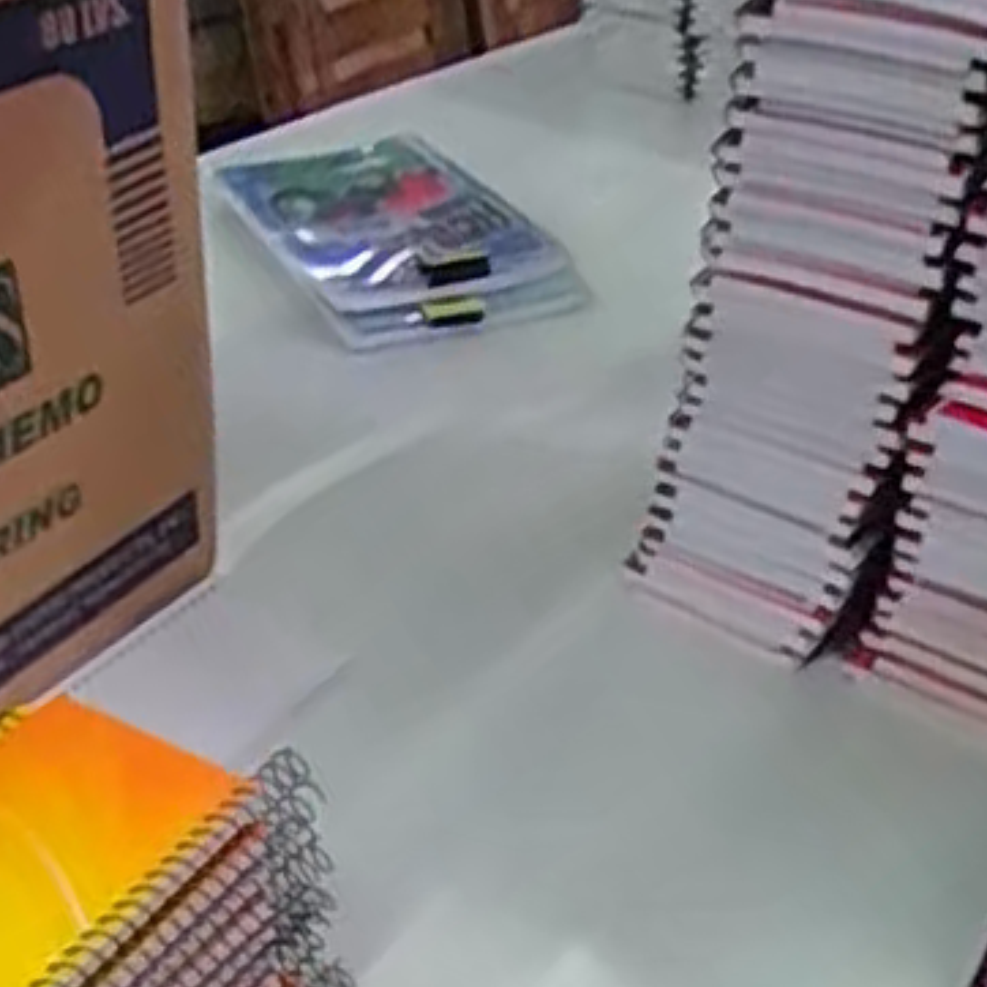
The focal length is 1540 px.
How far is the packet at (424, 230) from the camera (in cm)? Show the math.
Endpoints: (215, 167), (587, 300)
Real span ≈ 25.5 cm
Span in pixels = √((587 - 215)² + (300 - 167)²) = 395 px
Distance from the camera = focal length · real span / span in pixels = 1540 · 25.5 / 395 = 99.4 cm
